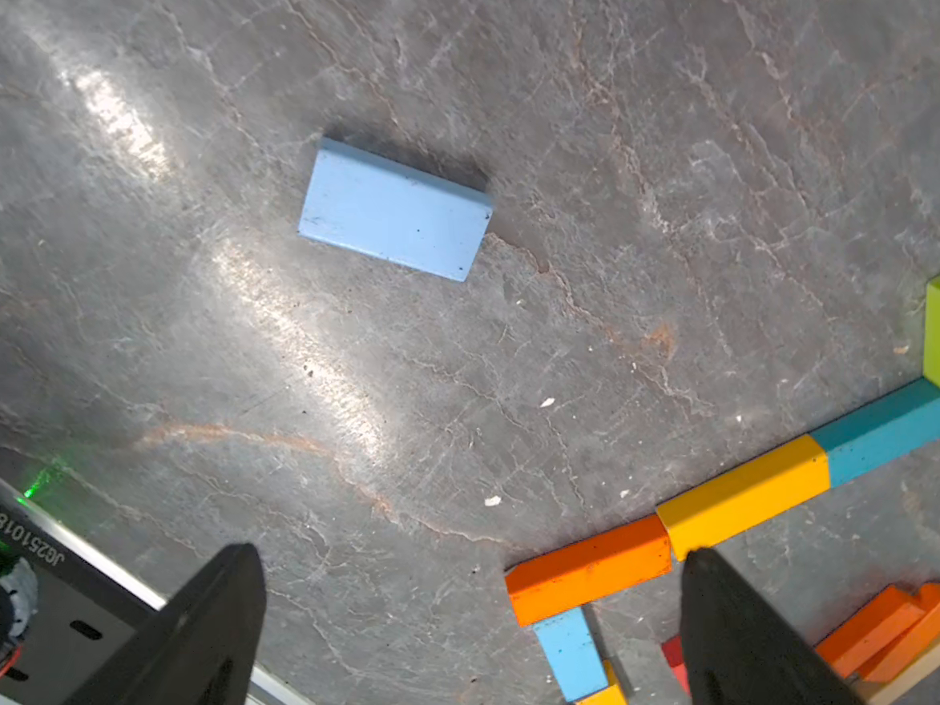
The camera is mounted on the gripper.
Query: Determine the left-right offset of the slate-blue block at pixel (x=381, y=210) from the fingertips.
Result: About 0.027 metres to the left.
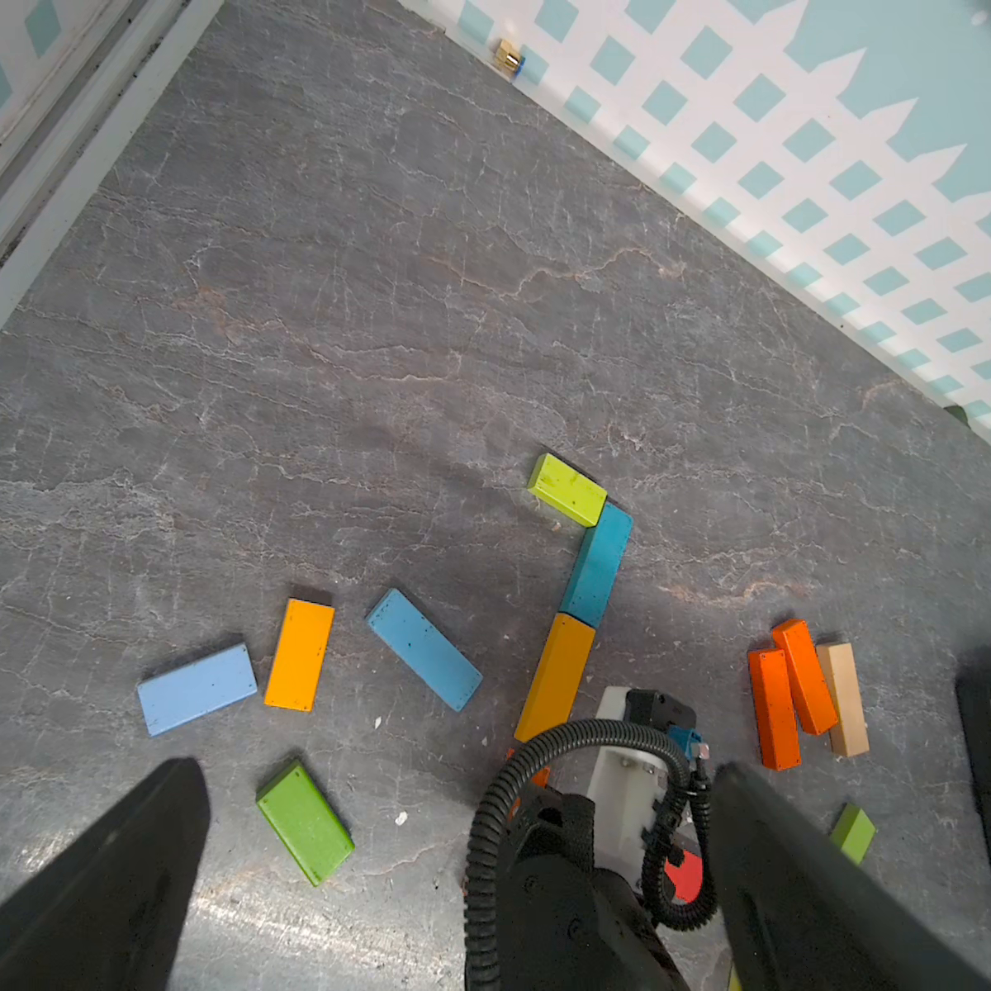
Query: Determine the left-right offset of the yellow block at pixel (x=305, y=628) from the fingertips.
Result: About 0.092 metres to the left.
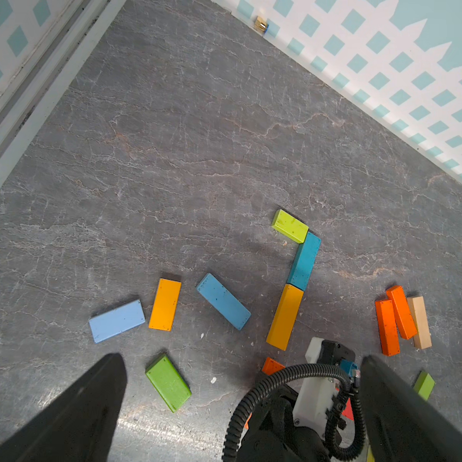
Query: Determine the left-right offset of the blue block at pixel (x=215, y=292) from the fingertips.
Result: About 0.036 metres to the left.
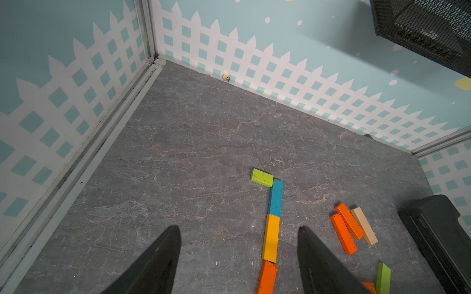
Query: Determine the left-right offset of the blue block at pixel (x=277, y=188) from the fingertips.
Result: About 0.107 metres to the right.
